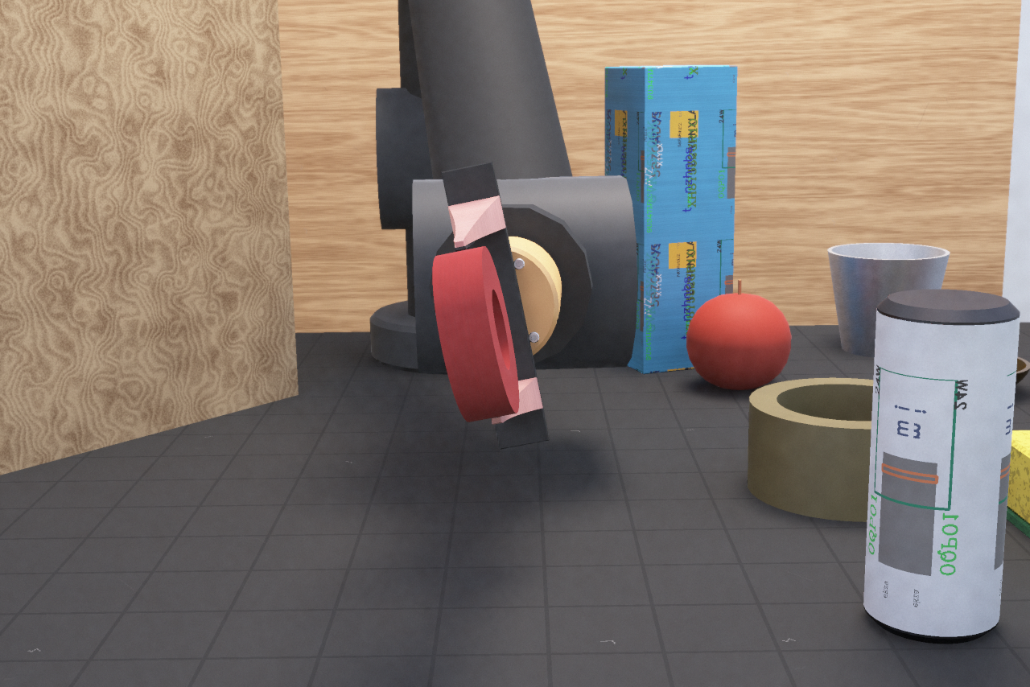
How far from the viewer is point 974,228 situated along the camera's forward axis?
4.547ft

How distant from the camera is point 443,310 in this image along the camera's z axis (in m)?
0.477

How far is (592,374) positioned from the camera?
95.9cm

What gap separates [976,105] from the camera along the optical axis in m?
1.359

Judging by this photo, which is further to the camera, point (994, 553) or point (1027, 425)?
point (1027, 425)

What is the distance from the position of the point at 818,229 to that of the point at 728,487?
2.434 feet

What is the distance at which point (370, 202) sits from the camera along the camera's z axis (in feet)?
4.533

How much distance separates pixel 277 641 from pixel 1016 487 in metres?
0.360

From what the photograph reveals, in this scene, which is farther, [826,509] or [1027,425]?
[1027,425]

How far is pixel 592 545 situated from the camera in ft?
2.043

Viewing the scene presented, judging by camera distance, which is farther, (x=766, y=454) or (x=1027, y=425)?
(x=1027, y=425)

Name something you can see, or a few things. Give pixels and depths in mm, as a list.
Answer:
- box (674, 195): 936 mm

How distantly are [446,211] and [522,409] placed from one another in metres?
0.167

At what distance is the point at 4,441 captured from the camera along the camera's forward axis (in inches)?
29.30

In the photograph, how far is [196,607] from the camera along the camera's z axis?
1.834ft

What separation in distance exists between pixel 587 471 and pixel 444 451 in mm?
93

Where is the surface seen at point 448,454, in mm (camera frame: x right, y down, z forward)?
(-39, 65, 771)

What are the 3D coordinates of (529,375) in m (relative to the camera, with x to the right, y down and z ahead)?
(0.006, 0.014, 0.589)
